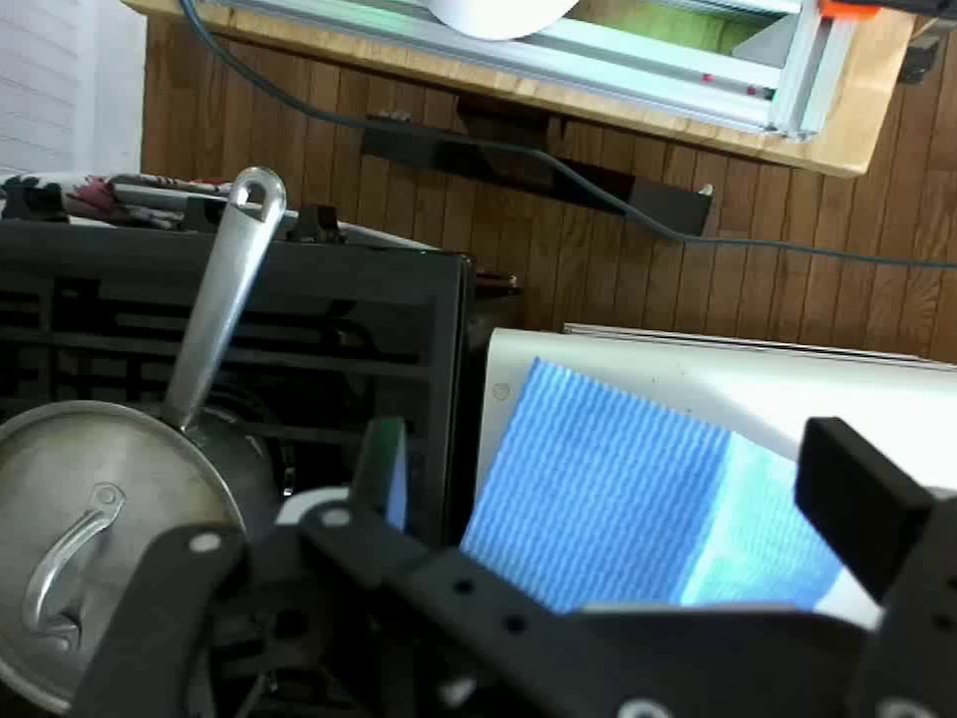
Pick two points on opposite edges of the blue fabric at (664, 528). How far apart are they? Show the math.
Physical span ≈ 24.2 cm
Edges: (492, 463), (827, 591)
Span in pixels = √((827 - 492)² + (591 - 463)²) = 359 px
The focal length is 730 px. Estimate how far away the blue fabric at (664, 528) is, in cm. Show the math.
Depth = focal length × physical span / span in pixels = 730 × 24.2 / 359 = 49.2 cm
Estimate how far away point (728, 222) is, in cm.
134.5
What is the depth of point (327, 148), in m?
1.394
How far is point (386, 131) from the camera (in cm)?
129.4
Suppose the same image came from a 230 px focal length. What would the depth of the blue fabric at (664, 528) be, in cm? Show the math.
Depth = focal length × physical span / span in pixels = 230 × 24.2 / 359 = 15.5 cm
